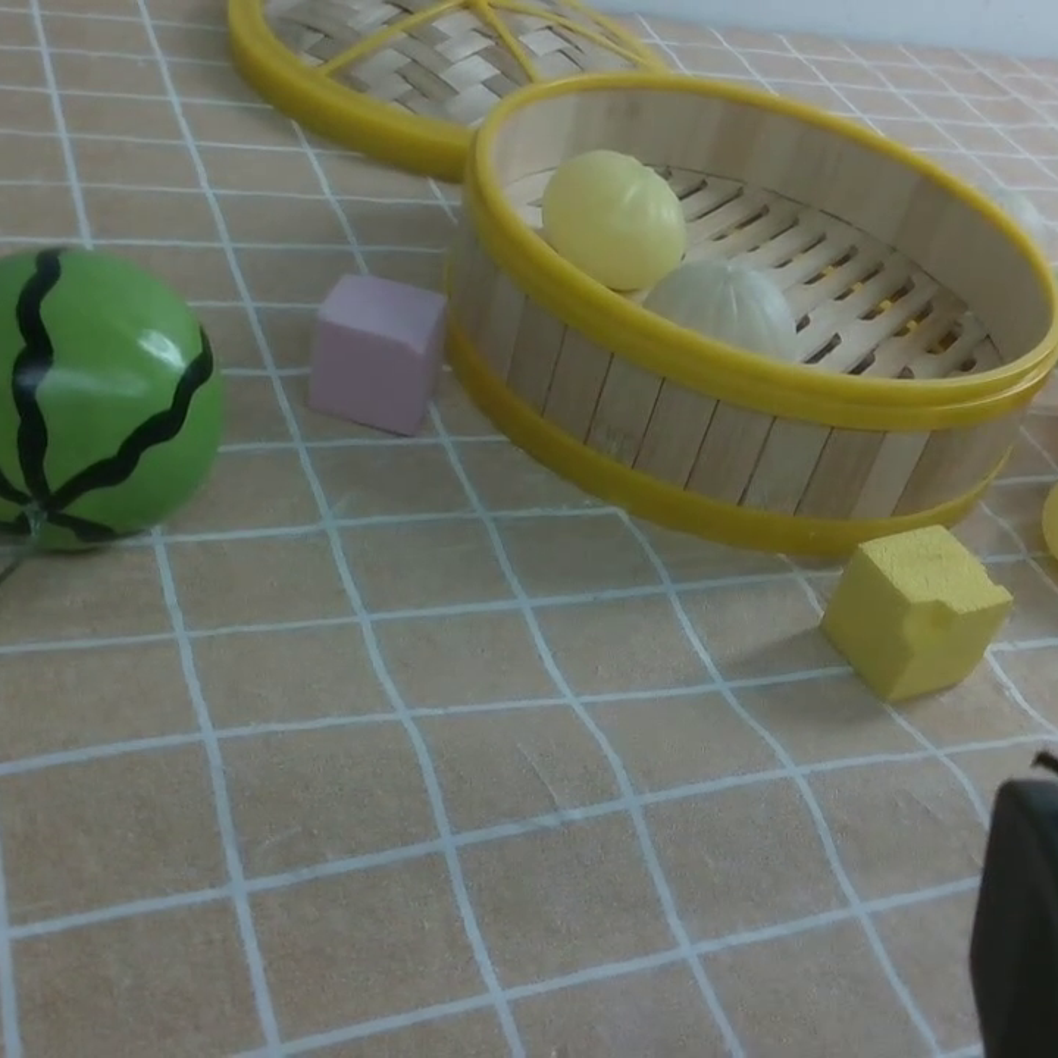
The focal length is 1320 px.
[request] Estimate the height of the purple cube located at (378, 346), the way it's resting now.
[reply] Approximately 3.6 centimeters
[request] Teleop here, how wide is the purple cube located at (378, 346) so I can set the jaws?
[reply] Approximately 4.0 centimeters
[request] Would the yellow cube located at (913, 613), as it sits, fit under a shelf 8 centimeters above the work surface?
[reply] Yes
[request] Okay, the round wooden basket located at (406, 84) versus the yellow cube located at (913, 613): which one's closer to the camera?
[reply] The yellow cube
